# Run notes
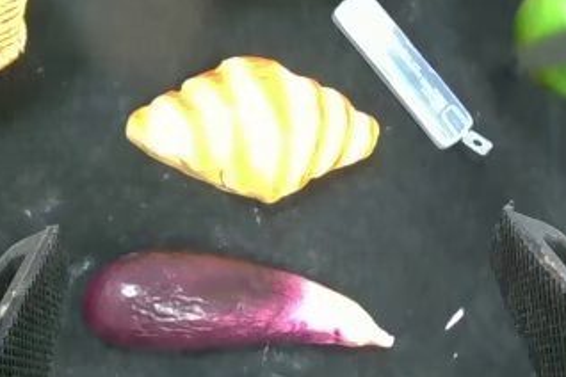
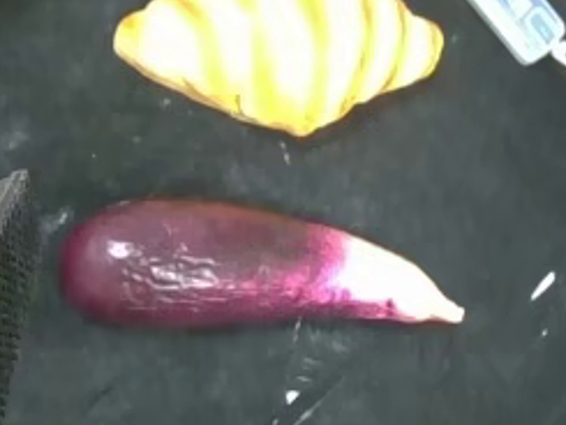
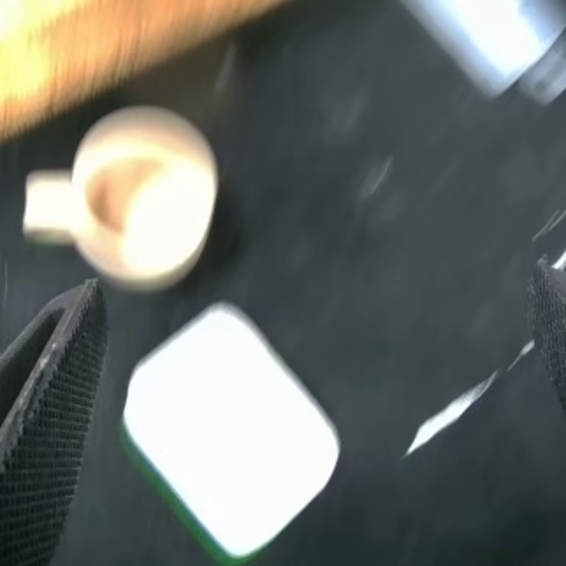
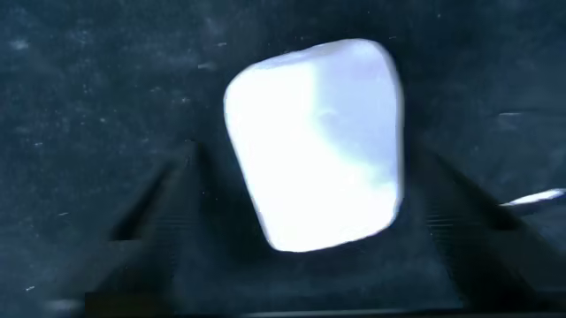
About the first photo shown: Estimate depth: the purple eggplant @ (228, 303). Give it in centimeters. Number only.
26.5
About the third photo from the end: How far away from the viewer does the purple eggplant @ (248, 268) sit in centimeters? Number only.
26.4
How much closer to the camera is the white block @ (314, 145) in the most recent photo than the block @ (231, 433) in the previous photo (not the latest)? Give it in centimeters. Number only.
13.2
